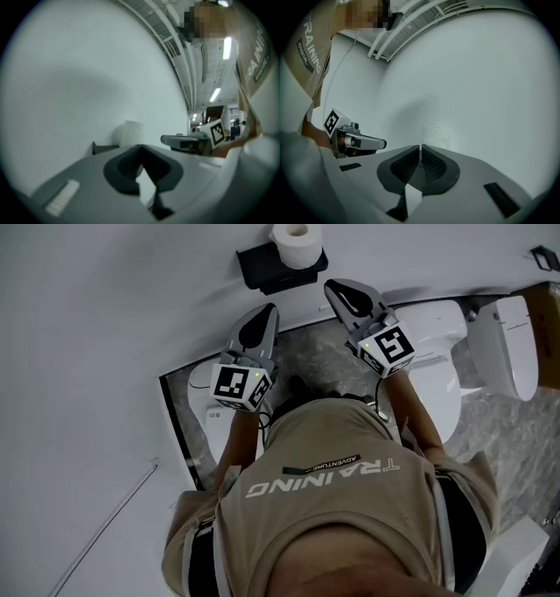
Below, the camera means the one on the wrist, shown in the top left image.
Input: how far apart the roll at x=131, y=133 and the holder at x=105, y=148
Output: 10.0 cm
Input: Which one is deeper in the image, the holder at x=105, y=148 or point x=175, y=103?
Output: Point x=175, y=103
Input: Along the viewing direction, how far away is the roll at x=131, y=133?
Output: 20.7 cm
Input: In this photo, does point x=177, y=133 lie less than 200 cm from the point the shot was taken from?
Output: Yes
